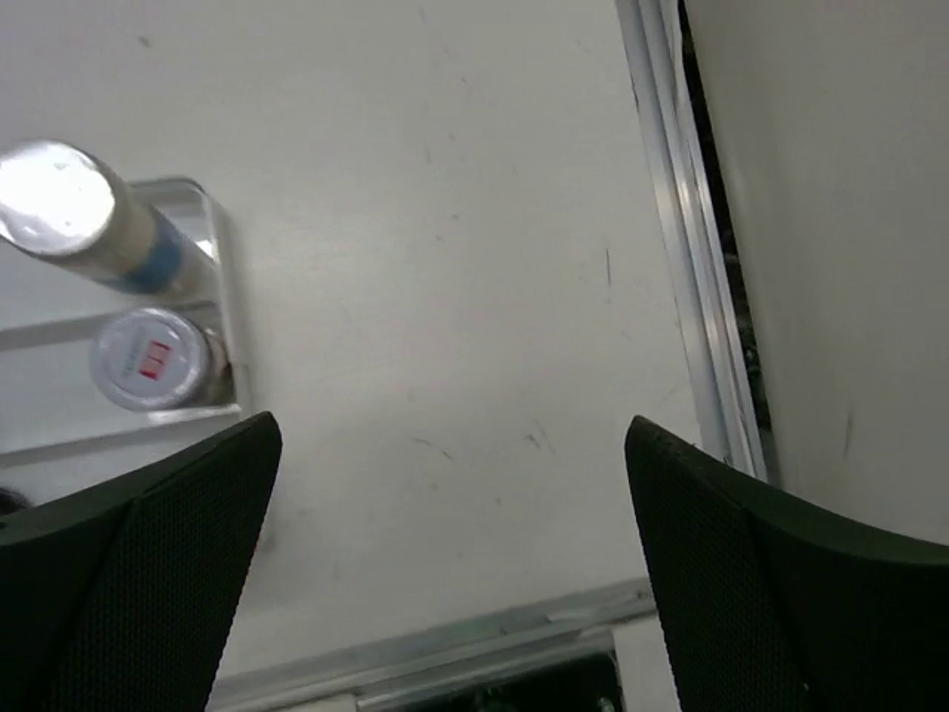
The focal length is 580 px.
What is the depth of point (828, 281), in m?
0.452
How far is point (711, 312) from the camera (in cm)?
51.1
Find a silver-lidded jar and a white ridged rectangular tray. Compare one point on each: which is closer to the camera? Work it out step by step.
Silver-lidded jar: at (70, 214), depth ≈ 26.5 cm
White ridged rectangular tray: at (57, 419), depth ≈ 40.1 cm
Compare the depths: 26.5 < 40.1
Answer: silver-lidded jar
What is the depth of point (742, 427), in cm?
51.3
